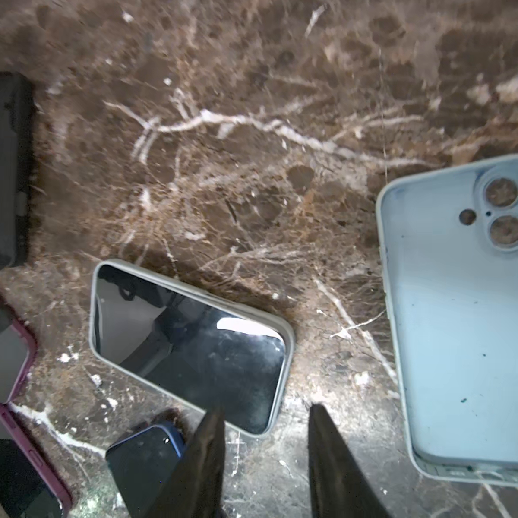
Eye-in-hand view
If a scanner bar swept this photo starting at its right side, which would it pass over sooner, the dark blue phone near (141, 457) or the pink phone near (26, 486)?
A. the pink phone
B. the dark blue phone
B. the dark blue phone
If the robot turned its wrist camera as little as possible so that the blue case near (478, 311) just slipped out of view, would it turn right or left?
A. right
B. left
B. left
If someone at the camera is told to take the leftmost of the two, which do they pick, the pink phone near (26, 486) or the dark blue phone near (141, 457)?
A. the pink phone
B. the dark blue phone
A. the pink phone
